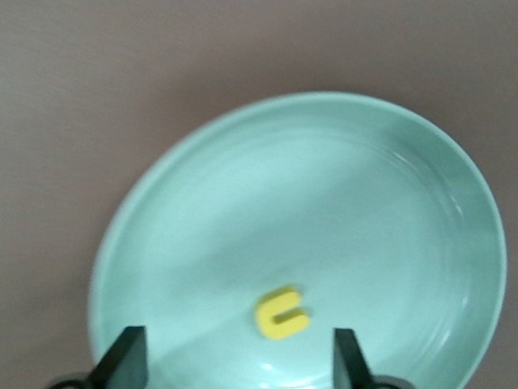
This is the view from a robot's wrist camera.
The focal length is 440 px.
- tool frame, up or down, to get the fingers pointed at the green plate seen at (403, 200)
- Up
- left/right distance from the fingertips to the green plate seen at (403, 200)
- Right 7.8 cm
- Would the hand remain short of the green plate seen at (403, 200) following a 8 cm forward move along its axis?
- No
